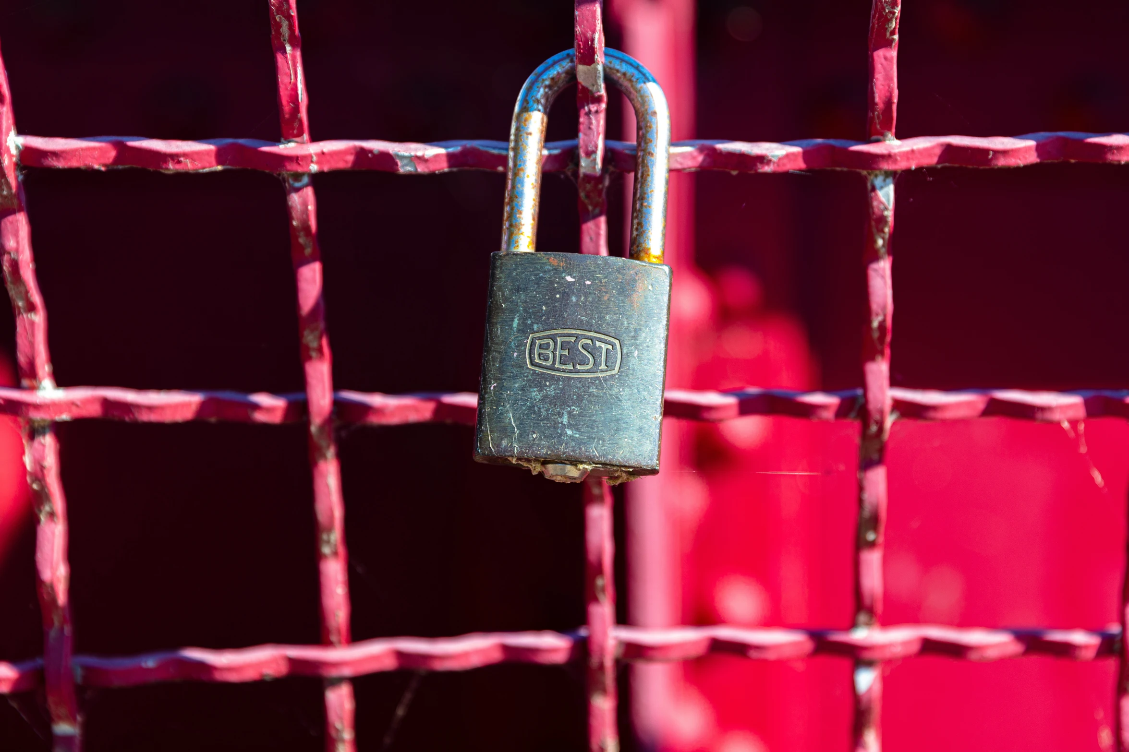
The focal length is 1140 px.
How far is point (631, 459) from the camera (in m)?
0.249
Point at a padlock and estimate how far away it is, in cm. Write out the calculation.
Position in the image: (579, 310)
Edges: (566, 479), (606, 50)
Size in pixels = √((606 − 566)² + (479 − 50)²) = 431 px
True size ≈ 9.6 cm
Depth = focal length × true size / size in pixels = 1140 × 9.6 / 431 = 25.4 cm
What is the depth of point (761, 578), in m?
0.331
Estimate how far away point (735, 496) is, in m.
0.328
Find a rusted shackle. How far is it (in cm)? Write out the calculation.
Position in the image: (535, 144)
Edges: (510, 250), (650, 75)
Size in pixels = √((650 − 510)² + (250 − 75)²) = 224 px
True size ≈ 5.2 cm
Depth = focal length × true size / size in pixels = 1140 × 5.2 / 224 = 26.5 cm
